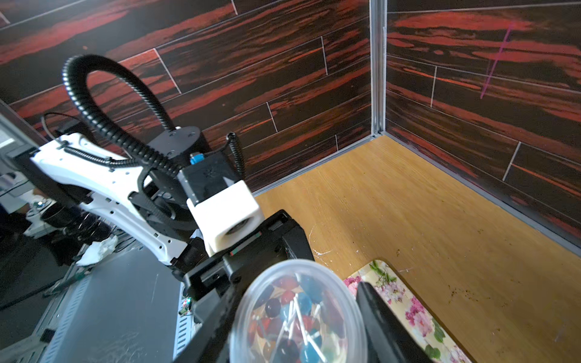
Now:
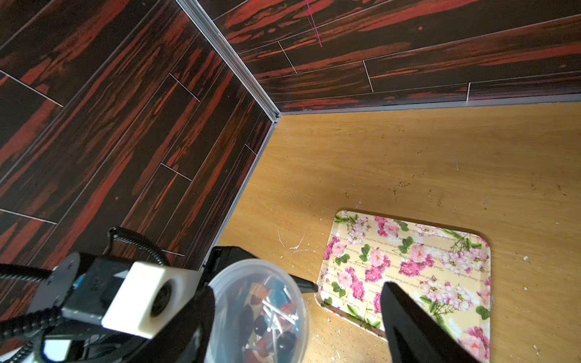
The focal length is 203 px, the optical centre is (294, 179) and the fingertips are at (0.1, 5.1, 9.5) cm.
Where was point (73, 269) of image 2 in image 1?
[191, 140]
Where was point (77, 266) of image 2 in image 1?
[194, 139]
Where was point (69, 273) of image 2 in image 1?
[187, 140]
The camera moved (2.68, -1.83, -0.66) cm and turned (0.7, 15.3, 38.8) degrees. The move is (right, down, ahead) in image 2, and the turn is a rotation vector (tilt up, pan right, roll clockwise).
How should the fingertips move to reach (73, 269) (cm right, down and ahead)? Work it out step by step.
Same point in image 1: (191, 140)
Lens distortion: small, but non-square pixels can throw off triangulation
Estimated depth ≈ 17.0 cm
Right of the camera ≈ -18.5 cm
Down from the camera ≈ 7.0 cm
Offset = (right, down, depth) − fingertips = (-18.5, 7.0, 17.0) − (0.1, 5.1, 9.5) = (-18.6, 1.9, 7.5) cm
Is that point where the fingertips would close? no
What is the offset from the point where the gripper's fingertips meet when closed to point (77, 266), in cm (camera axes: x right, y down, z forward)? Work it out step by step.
Same point in image 1: (194, 139)
Lens distortion: small, but non-square pixels can throw off triangulation
Estimated depth ≈ 17.0 cm
Right of the camera ≈ -18.2 cm
Down from the camera ≈ 6.8 cm
Offset = (right, down, depth) − fingertips = (-18.2, 6.8, 17.0) − (0.1, 5.1, 9.5) = (-18.3, 1.7, 7.5) cm
Is that point where the fingertips would close? no
